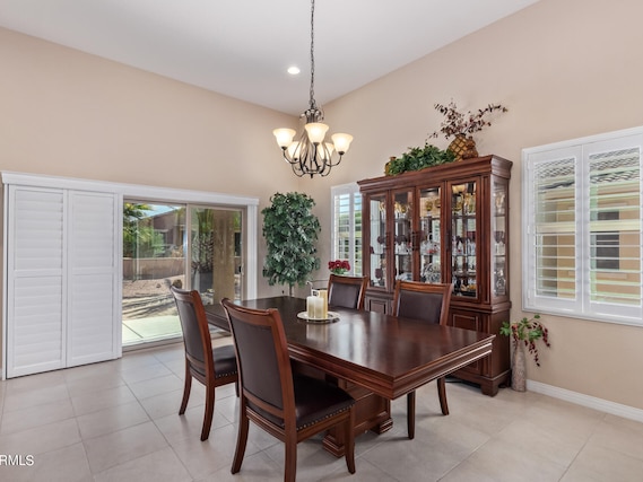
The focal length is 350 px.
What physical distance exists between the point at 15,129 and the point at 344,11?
3554 mm

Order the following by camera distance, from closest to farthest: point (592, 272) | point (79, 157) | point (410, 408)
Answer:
point (410, 408), point (592, 272), point (79, 157)

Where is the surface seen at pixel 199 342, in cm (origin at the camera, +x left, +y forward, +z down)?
(88, 252, 73)

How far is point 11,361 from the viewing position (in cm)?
350

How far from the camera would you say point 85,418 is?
2.73 m

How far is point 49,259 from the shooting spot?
12.2 ft

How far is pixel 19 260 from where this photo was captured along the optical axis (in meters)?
3.54

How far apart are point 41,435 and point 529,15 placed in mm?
5339

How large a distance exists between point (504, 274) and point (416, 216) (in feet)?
3.39

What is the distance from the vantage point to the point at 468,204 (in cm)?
341

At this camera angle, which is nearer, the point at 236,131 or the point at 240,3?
the point at 240,3

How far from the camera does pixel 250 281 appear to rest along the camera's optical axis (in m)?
5.41

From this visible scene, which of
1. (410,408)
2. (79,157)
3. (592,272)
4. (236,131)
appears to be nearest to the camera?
(410,408)

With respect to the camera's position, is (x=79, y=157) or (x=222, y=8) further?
(x=79, y=157)

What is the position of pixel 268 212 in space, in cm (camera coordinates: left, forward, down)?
(79, 523, -42)

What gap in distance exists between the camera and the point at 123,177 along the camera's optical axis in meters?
4.29

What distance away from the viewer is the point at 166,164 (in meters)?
4.63

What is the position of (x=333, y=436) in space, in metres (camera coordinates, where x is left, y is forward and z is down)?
(-0.08, 2.28, 1.26)

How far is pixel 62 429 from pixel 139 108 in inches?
142

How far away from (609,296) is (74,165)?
540 centimetres

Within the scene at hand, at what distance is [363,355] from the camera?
5.92ft

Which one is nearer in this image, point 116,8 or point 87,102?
point 116,8

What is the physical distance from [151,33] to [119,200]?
188 cm
